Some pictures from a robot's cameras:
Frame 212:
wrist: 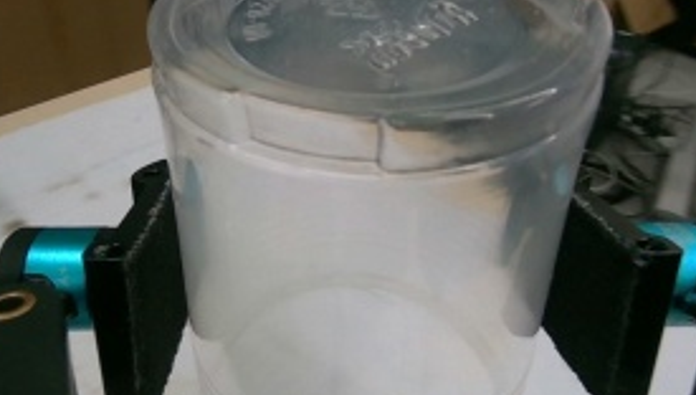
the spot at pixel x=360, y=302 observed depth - 0.07 m
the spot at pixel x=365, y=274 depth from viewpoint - 0.07 m
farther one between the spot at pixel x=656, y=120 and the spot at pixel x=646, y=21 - the spot at pixel x=646, y=21
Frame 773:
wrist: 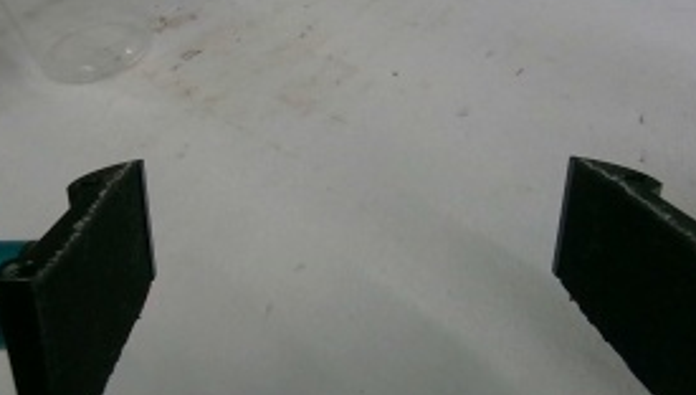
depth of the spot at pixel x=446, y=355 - 0.13 m
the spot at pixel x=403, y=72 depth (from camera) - 0.20 m
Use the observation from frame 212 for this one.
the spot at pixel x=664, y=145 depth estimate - 1.88 m
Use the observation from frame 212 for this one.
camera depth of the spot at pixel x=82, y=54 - 1.91 m
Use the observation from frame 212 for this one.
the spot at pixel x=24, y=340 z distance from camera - 0.06 m
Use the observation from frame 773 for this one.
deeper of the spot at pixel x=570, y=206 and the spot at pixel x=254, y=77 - the spot at pixel x=254, y=77
